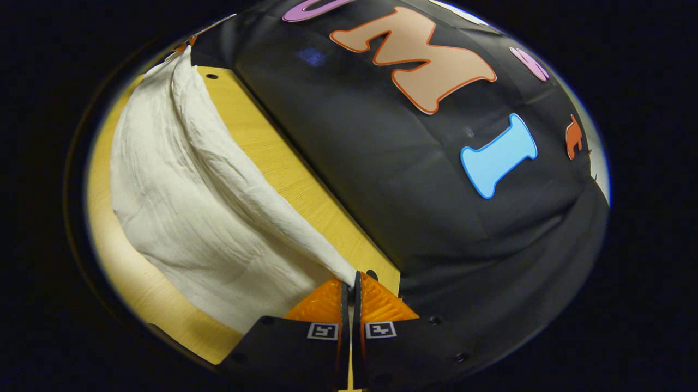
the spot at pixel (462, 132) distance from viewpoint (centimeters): 32.5
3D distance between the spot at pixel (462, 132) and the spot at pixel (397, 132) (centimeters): 16.6
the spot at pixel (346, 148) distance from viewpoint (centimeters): 40.3
